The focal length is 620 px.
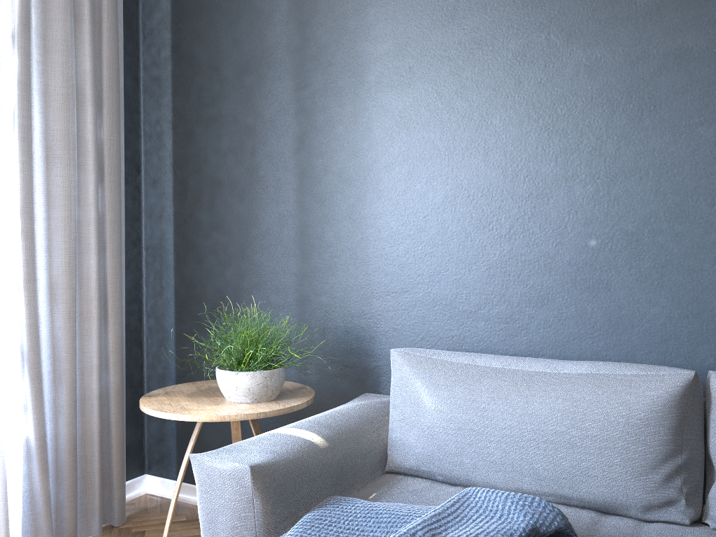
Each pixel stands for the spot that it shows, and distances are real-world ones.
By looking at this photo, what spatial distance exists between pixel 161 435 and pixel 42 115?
4.80 feet

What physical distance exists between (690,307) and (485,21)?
112cm

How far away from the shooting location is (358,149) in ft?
7.62

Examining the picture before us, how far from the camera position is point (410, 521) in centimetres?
146

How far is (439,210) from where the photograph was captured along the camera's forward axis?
2.17 m

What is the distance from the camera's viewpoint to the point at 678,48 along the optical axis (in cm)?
181

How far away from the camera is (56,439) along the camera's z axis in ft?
7.56

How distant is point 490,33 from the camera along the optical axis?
207 cm

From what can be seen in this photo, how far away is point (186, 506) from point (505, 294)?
5.55 ft

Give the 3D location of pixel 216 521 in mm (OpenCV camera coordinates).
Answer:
(-343, 588, 1502)

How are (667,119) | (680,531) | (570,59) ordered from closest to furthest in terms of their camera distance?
(680,531) < (667,119) < (570,59)

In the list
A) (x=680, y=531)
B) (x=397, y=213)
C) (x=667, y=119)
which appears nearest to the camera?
(x=680, y=531)

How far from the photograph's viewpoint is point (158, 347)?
284 cm

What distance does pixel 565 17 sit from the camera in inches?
77.1

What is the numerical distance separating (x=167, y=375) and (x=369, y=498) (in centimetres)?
144

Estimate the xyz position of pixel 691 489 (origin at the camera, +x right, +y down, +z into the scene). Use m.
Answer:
(0.84, 0.53, 1.55)

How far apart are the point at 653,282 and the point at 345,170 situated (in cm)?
113

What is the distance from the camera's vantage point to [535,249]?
2018 millimetres

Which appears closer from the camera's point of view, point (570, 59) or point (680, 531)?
point (680, 531)

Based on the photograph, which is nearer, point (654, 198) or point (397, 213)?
point (654, 198)

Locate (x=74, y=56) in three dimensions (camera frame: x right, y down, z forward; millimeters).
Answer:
(-1052, -824, 2300)

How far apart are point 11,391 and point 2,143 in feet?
2.73

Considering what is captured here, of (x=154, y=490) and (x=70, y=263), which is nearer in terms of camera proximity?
(x=70, y=263)
